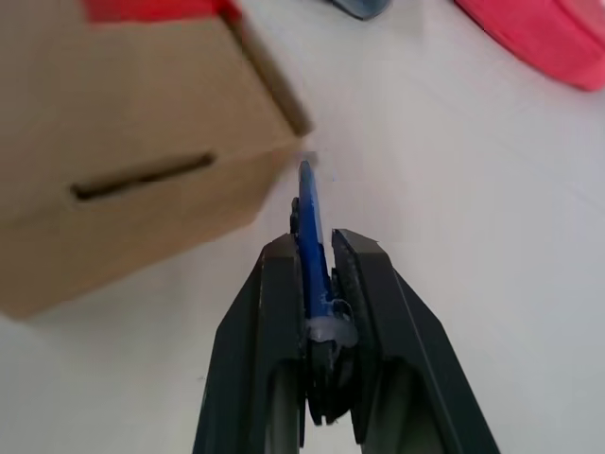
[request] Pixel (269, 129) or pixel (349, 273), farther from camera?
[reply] pixel (269, 129)
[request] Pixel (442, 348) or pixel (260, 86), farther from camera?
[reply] pixel (260, 86)
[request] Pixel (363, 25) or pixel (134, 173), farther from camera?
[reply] pixel (363, 25)
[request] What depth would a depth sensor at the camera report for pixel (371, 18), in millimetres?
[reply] about 282 millimeters
